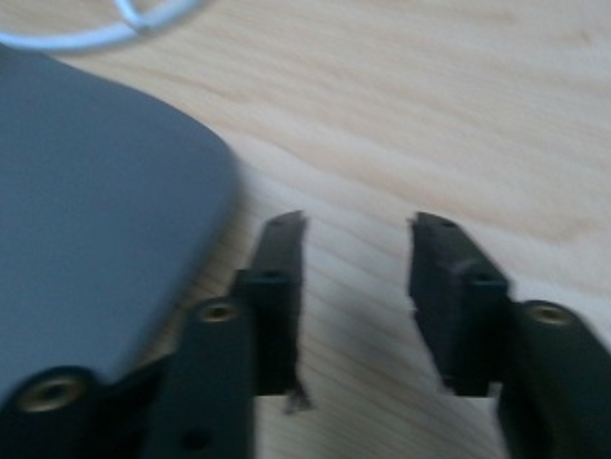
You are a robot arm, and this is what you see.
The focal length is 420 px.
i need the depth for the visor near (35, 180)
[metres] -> 0.150
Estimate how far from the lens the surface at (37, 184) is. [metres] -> 0.149
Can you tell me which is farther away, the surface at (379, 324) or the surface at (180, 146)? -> surface at (180, 146)
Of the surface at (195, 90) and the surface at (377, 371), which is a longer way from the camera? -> surface at (195, 90)
